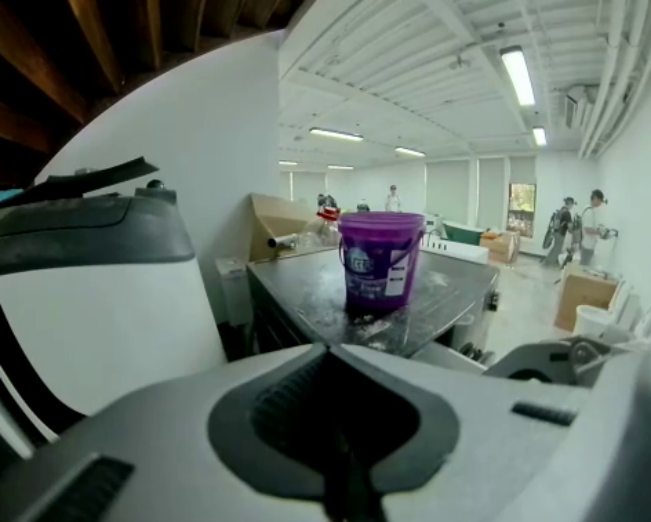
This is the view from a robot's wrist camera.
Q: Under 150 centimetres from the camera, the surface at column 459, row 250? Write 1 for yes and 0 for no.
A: 0
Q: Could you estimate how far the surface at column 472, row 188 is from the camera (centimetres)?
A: about 448.0 centimetres
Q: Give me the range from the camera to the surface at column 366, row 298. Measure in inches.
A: about 14.4 inches
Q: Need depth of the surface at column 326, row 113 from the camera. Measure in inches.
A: about 117.2 inches
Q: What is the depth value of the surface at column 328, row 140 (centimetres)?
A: about 408.3 centimetres
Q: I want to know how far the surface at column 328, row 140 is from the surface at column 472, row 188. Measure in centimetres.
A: about 382.9 centimetres
